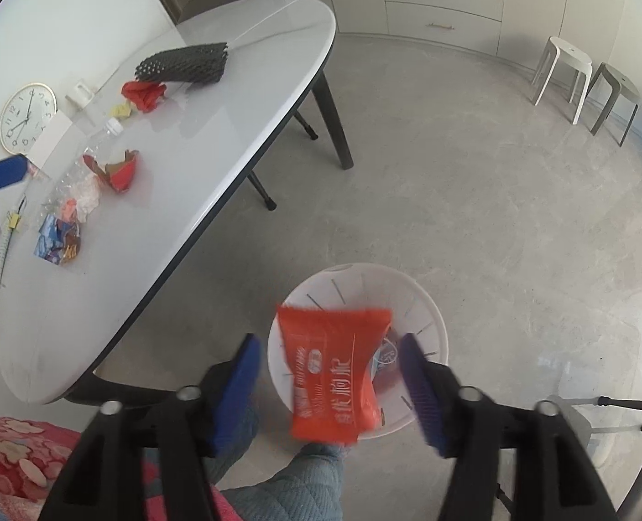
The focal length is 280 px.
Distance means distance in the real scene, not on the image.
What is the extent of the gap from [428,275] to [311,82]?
776 millimetres

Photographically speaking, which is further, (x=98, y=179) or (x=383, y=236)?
(x=383, y=236)

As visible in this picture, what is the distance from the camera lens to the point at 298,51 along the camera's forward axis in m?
0.304

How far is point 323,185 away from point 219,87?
33.46 inches

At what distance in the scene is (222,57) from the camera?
31.5cm

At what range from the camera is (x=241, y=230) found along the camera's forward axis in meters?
1.147

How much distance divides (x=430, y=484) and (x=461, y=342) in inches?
19.50

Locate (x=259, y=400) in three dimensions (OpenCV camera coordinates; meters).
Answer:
(-0.216, 0.483, 0.869)

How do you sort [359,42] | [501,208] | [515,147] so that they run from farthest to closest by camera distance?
[359,42]
[515,147]
[501,208]

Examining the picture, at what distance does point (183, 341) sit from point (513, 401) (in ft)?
4.104

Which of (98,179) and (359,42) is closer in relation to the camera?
(98,179)

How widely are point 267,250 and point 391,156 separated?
657 mm

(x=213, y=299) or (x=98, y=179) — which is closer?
(x=98, y=179)

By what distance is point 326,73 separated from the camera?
1490 millimetres

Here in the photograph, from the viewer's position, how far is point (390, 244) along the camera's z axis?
98.2 cm

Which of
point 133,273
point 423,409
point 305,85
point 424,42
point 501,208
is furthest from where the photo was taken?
point 424,42

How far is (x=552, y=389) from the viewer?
649mm

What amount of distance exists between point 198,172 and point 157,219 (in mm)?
60

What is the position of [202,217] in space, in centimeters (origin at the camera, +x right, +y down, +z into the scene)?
(-10.1, -3.8, 22.4)

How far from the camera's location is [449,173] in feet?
3.400

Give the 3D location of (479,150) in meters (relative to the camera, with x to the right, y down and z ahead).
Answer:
(0.710, -0.505, 1.051)

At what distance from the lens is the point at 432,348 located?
36.5cm

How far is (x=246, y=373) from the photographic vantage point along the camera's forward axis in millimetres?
96
